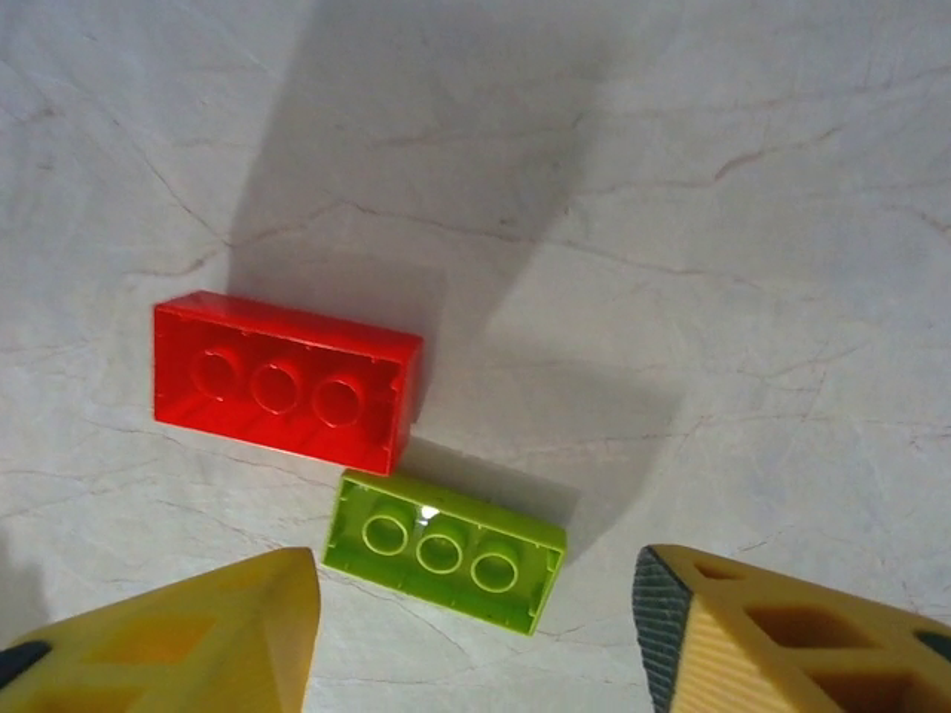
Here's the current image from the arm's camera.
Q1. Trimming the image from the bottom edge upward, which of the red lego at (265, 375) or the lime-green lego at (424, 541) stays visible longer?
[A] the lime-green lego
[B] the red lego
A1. B

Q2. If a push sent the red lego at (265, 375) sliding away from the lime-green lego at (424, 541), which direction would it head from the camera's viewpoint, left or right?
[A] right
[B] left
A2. B

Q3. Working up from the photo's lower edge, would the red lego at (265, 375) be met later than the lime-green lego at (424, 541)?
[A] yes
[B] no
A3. A

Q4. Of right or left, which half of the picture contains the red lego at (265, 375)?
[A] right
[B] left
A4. B

